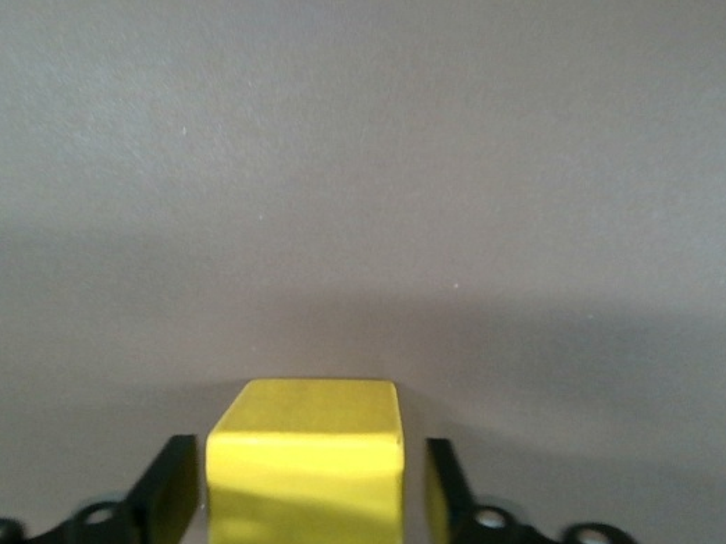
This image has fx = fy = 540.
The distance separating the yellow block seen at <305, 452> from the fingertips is 3 centimetres.
